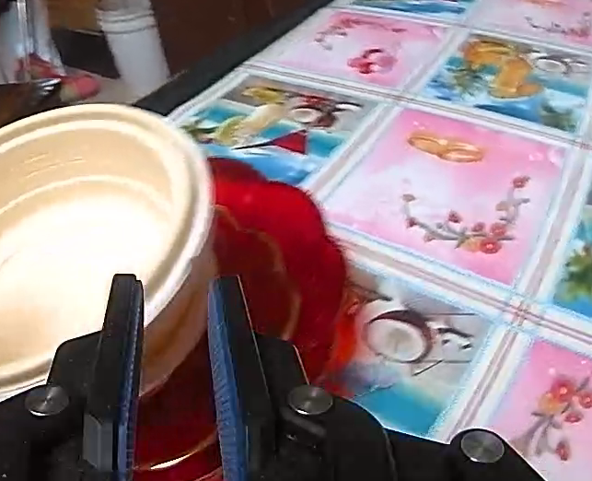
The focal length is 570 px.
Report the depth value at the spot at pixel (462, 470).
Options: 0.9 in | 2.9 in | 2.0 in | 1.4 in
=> 2.9 in
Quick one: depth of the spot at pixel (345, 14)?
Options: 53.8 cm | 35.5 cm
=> 53.8 cm
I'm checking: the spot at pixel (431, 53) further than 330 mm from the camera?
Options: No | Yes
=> Yes
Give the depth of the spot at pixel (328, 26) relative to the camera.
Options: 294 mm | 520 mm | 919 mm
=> 520 mm
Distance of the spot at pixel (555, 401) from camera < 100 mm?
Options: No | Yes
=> No
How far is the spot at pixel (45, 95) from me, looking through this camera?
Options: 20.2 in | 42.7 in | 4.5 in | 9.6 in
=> 42.7 in
